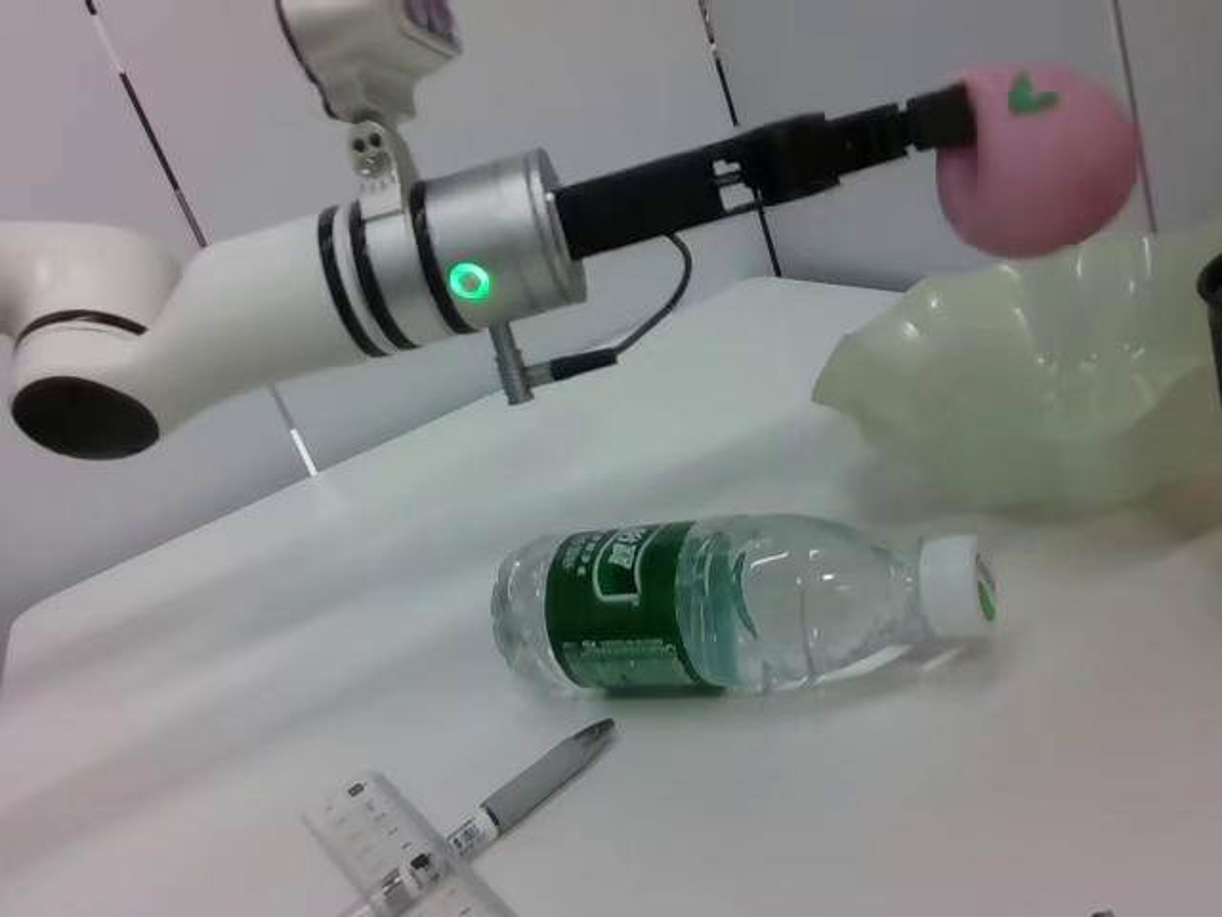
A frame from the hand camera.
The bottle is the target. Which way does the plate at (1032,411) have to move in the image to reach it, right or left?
left

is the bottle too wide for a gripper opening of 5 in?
no

